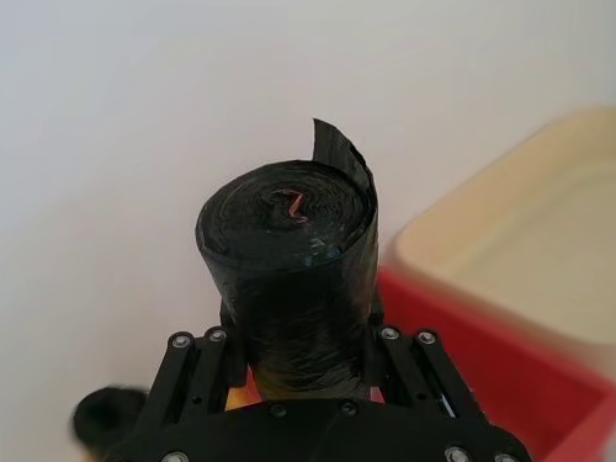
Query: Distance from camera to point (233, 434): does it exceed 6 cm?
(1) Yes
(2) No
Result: (1) Yes
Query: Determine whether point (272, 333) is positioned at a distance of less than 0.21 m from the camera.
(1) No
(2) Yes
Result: (2) Yes
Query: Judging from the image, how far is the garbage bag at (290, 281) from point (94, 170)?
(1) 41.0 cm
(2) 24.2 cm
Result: (2) 24.2 cm
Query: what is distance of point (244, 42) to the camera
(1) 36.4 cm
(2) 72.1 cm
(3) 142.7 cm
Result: (1) 36.4 cm
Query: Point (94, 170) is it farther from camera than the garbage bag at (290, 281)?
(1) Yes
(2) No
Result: (1) Yes
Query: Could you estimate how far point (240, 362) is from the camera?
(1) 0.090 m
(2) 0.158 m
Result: (2) 0.158 m
